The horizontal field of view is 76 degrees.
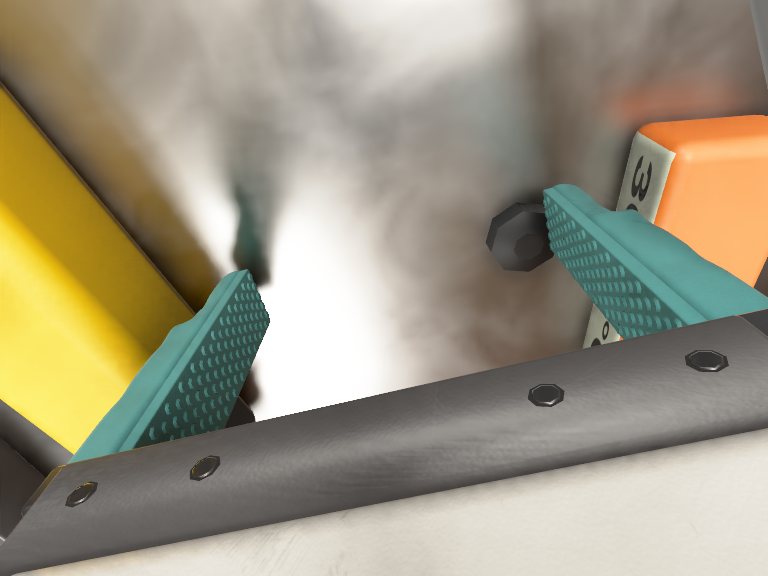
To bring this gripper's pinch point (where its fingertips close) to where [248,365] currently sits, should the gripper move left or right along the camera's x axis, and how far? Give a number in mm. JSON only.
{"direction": "left", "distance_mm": 51}

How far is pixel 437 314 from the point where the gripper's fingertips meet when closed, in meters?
0.04

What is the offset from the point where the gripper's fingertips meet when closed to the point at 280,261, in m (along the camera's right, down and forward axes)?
(-0.046, 0.000, 0.010)

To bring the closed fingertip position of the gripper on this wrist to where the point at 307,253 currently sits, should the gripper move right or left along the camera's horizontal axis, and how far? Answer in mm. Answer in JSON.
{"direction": "left", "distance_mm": 35}

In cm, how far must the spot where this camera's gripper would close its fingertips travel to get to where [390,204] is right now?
2.1

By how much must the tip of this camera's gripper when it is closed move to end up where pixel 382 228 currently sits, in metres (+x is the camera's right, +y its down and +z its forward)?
(-0.006, -0.012, 0.006)

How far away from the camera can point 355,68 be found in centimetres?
15.8

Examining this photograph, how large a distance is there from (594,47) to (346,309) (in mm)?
132

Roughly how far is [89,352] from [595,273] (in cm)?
14.8

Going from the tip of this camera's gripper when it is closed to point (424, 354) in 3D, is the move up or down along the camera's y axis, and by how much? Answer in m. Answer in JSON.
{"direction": "down", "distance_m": 0.042}

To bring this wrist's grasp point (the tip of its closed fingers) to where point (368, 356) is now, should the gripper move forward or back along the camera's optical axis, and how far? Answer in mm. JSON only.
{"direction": "forward", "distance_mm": 43}

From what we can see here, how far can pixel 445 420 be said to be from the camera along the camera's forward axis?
0.223ft

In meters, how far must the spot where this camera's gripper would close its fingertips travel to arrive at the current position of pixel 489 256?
0.04

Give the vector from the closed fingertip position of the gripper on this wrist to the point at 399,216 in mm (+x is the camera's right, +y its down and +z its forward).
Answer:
(1, -17, 4)

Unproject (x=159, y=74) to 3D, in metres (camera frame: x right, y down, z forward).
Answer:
(-0.070, -0.066, 0.153)

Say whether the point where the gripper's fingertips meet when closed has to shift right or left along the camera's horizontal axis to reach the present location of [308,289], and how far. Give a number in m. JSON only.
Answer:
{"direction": "left", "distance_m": 0.036}

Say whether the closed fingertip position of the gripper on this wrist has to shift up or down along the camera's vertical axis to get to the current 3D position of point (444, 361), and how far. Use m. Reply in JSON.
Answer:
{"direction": "down", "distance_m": 0.046}

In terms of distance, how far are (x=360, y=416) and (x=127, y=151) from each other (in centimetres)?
14.0

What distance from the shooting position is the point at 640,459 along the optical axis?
5.4 cm

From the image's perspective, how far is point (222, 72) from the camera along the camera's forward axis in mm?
155
